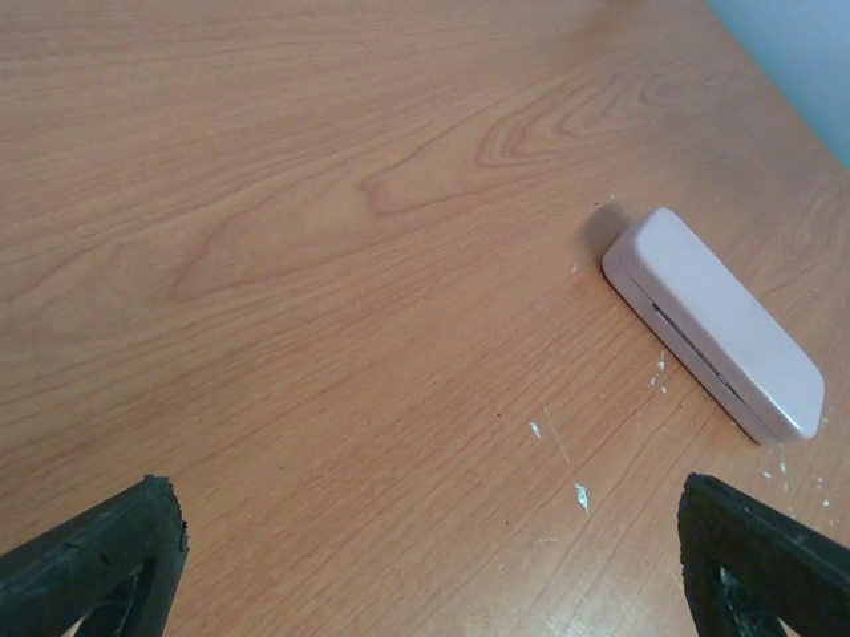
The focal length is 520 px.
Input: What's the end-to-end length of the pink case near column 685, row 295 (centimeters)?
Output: 16.3 centimeters
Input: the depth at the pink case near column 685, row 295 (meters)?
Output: 0.308 meters
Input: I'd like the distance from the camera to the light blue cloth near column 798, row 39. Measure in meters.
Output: 0.677 meters
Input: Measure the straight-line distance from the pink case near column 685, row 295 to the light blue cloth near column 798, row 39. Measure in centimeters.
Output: 61.5 centimeters
